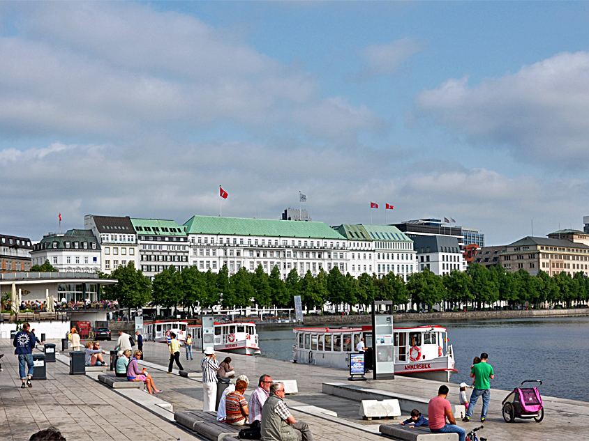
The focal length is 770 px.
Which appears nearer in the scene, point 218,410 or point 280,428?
point 280,428

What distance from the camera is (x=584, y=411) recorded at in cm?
2419

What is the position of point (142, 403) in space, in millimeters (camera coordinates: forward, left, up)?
(21472, 4255, -5126)

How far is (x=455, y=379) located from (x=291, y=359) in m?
19.3

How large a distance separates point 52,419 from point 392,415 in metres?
9.06

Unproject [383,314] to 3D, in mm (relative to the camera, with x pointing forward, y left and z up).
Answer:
(33906, -3933, -4168)

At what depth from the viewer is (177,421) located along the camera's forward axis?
59.4 feet

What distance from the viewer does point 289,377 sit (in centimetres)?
3588

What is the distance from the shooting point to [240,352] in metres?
63.1

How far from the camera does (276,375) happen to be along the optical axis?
37.8 meters

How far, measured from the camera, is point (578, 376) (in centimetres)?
5150

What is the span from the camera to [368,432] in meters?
17.8

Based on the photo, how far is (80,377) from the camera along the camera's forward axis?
100 feet

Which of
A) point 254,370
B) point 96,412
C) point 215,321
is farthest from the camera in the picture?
point 215,321

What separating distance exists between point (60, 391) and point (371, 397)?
401 inches

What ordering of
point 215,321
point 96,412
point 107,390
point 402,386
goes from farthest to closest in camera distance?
1. point 215,321
2. point 402,386
3. point 107,390
4. point 96,412

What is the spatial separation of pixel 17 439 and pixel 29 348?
32.5 feet

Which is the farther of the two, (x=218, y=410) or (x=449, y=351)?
(x=449, y=351)

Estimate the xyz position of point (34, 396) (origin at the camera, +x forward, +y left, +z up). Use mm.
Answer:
(23910, 8069, -5463)

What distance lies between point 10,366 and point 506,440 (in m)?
26.4

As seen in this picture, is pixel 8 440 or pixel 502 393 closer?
pixel 8 440

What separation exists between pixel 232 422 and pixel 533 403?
9.49 m

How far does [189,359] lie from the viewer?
172ft
